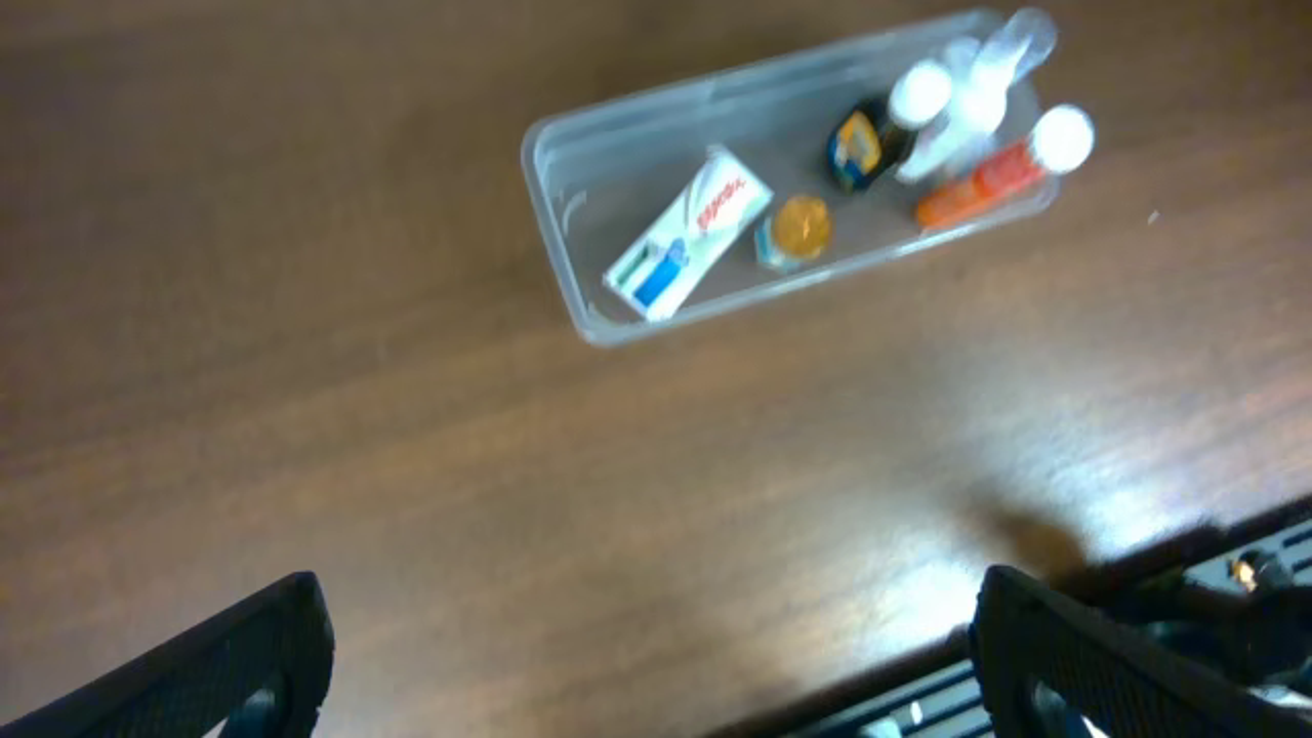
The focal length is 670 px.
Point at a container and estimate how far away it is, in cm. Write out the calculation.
Position in the image: (611, 154)
Edges: (756, 64), (821, 282)
Apparent size = √((821 - 756)² + (282 - 64)²) = 227 px
Real size ≈ 15.8 cm
Distance from the camera = focal length × real size / apparent size = 670 × 15.8 / 227 = 46.6 cm
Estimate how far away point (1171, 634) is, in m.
0.46
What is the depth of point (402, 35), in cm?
46.7
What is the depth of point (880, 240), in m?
0.51
